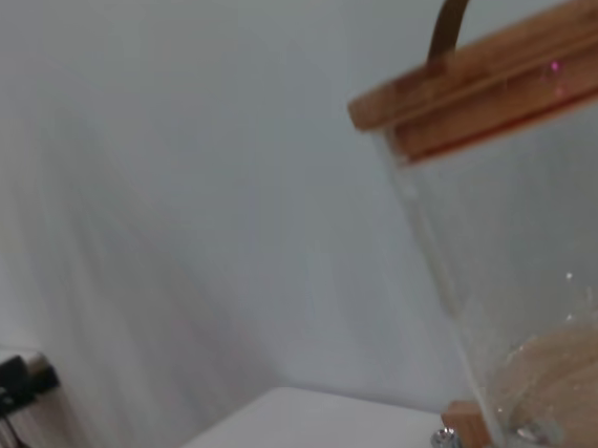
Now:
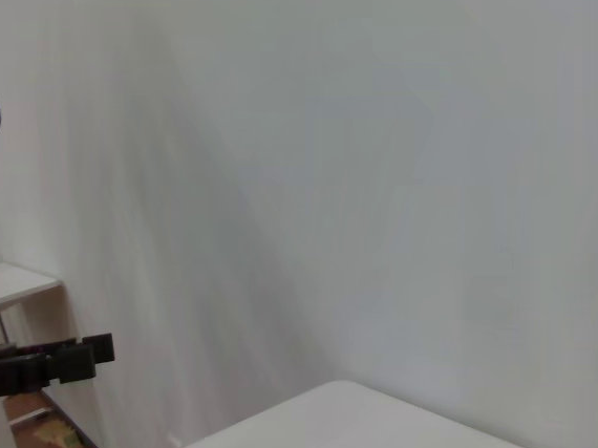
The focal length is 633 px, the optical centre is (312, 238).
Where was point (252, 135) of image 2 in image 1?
[163, 193]
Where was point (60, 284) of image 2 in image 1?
[45, 361]
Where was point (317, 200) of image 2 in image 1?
[224, 238]
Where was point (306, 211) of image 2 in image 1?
[218, 249]
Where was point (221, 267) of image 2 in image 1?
[168, 311]
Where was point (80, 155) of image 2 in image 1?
[32, 235]
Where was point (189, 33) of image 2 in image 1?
[94, 114]
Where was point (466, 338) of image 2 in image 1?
[354, 330]
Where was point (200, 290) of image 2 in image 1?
[157, 335]
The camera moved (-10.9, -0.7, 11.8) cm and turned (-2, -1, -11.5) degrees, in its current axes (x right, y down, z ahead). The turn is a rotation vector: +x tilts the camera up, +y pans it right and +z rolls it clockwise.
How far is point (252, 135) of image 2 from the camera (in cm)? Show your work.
Match in image 1: (163, 193)
Lens distortion: small
With the camera's turn undone = (163, 193) rotated by (2, 1, 11.5) degrees = (188, 143)
Parallax in x = 188 − 252 = -64 px
Pixels from centre = 188 − 312 = -124 px
Depth = (focal length × move right − pixels from centre × move ahead) ÷ parallax = (633 × (-10.9) − (-124) × 11.8) ÷ (-64) = (-6899.7 − (-1463.2)) ÷ (-64) = -5436.5 ÷ (-64) = 84.9 cm
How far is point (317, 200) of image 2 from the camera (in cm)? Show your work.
Match in image 1: (224, 238)
Lens distortion: small
With the camera's turn undone = (224, 238) rotated by (2, 1, 11.5) degrees = (239, 200)
Parallax in x = 239 − 317 = -78 px
Pixels from centre = 239 − 312 = -73 px
Depth = (focal length × move right − pixels from centre × move ahead) ÷ parallax = (633 × (-10.9) − (-73) × 11.8) ÷ (-78) = (-6899.7 − (-861.4)) ÷ (-78) = -6038.3 ÷ (-78) = 77.4 cm
